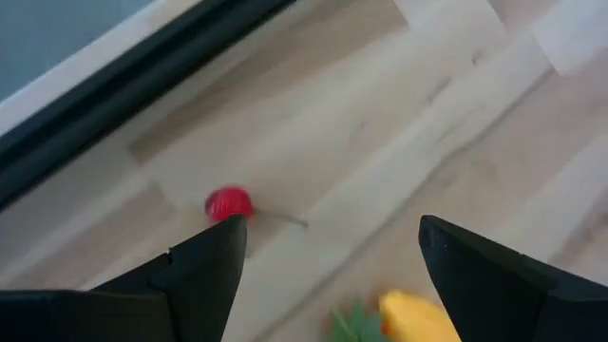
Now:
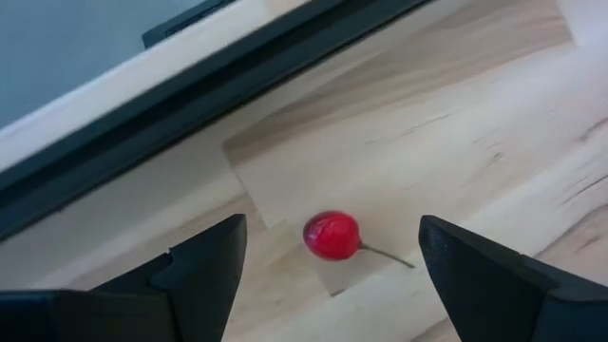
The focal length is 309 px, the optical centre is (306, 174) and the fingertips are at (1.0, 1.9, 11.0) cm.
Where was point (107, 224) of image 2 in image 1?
[31, 231]
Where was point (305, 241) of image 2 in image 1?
[207, 216]
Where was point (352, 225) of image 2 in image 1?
[244, 196]
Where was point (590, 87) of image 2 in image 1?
[427, 60]
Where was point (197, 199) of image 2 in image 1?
[111, 196]
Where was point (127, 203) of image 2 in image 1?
[47, 210]
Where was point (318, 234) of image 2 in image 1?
[217, 208]
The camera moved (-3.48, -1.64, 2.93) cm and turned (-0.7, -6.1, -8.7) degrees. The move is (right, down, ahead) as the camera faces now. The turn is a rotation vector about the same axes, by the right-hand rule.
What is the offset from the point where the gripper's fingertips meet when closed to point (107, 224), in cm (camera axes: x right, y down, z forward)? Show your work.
Match in image 1: (31, 231)
Lens distortion: small
With the camera's turn undone = (31, 231) rotated by (0.7, 6.1, 8.7) degrees = (81, 186)
Disparity in y = 186 - 224 = -38 px
Pixels from centre = 186 - 174 = 12 px
Depth = (focal length · move down - pixels from centre · move ahead) / disparity = (309 · (-1.64) - 12 · 2.93) / (-38) = (-506.76 - 35.16) / (-38) = -541.92 / (-38) = 14.3 cm
Right of the camera = (x - centre x) · depth / focal length = (107 - 306) · 14.3 / 309 = -9.2 cm
Down from the camera = (y - centre y) · depth / focal length = (224 - 174) · 14.3 / 309 = 2.3 cm
Offset = (right, down, depth) - fingertips = (-9.2, 2.3, 14.3) - (1.0, 1.9, 11.0) = (-10.2, 0.4, 3.3) cm
If I closed now, would that point be between the fingertips? no
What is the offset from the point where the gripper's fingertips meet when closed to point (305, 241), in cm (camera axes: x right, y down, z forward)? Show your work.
Match in image 1: (207, 216)
Lens distortion: small
With the camera's turn undone = (207, 216) rotated by (0.7, 6.1, 8.7) degrees = (237, 198)
Disparity in x = 237 - 305 = -68 px
Pixels from centre = 237 - 306 = -69 px
Depth = (focal length · move right - pixels from centre · move ahead) / disparity = (309 · (-3.48) - (-69) · 2.93) / (-68) = (-1075.32 - (-202.17)) / (-68) = -873.15 / (-68) = 12.8 cm
Right of the camera = (x - centre x) · depth / focal length = (305 - 306) · 12.8 / 309 = 0.0 cm
Down from the camera = (y - centre y) · depth / focal length = (241 - 174) · 12.8 / 309 = 2.8 cm
Offset = (right, down, depth) - fingertips = (0.0, 2.8, 12.8) - (1.0, 1.9, 11.0) = (-1.0, 0.9, 1.8) cm
If I closed now, would that point be between the fingertips? no
